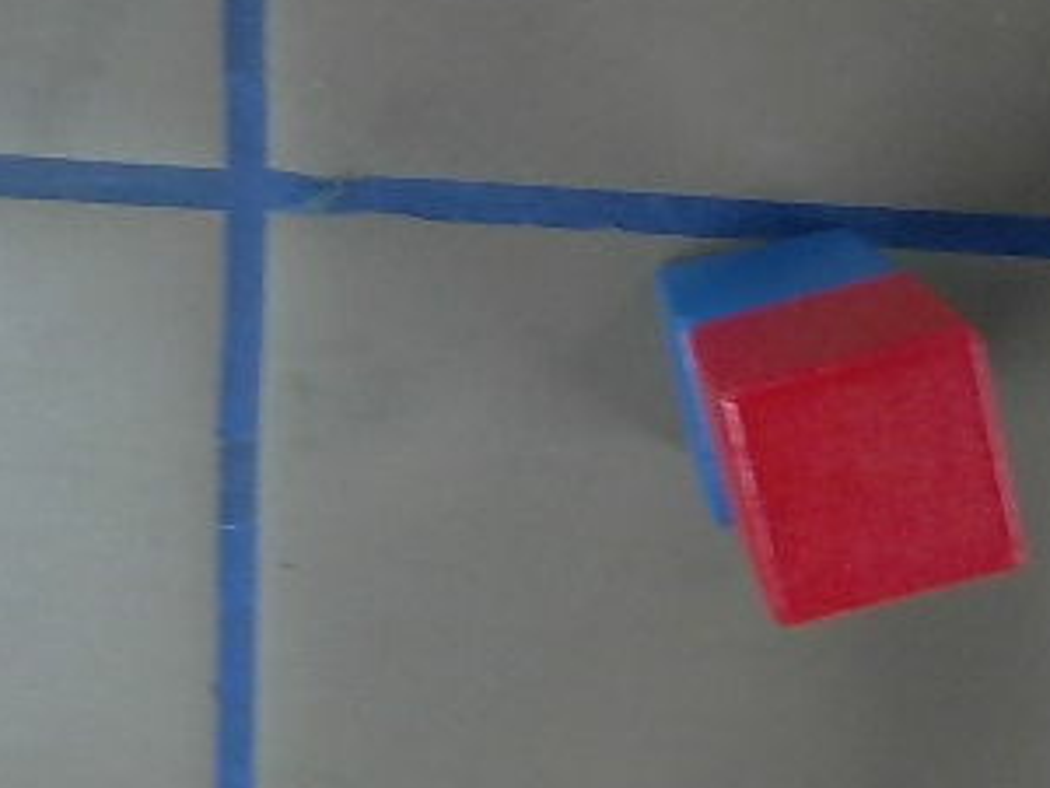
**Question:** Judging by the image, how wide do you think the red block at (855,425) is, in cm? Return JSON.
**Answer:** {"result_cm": 5.1}

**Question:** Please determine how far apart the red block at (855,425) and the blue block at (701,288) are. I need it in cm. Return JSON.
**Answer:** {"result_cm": 6.9}

